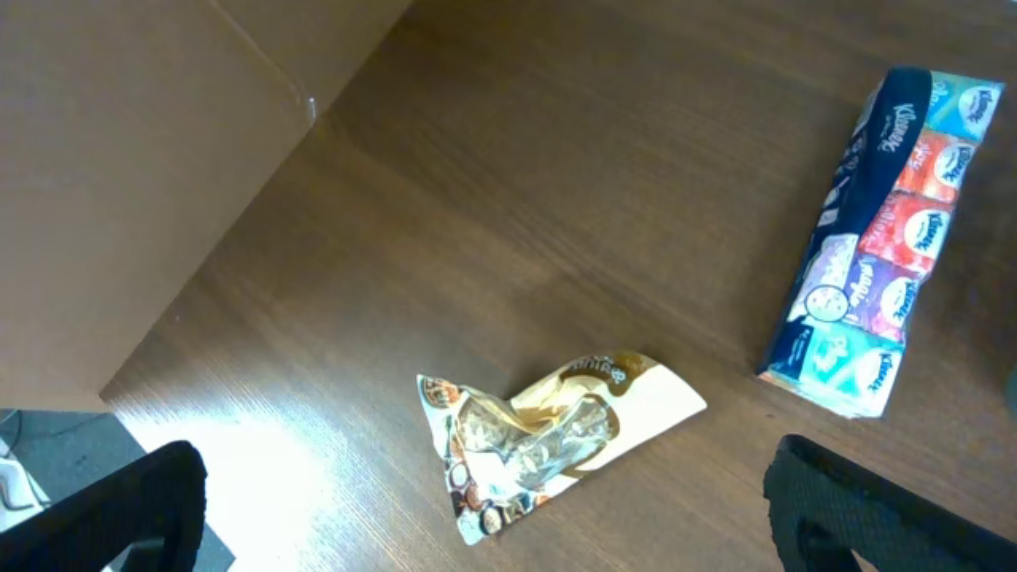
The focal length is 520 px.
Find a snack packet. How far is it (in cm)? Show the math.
Location: (520, 445)
Edge pixels: (443, 460), (692, 390)
Apparent size = √((692 − 443)² + (460 − 390)²) = 259 px
Physical size ≈ 19.8 cm
Depth = focal length × physical size / apparent size = 520 × 19.8 / 259 = 39.8 cm
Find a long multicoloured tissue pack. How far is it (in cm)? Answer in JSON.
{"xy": [835, 355], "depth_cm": 35.0}
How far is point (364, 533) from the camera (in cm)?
44.5
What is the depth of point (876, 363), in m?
0.344
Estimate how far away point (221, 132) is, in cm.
50.6
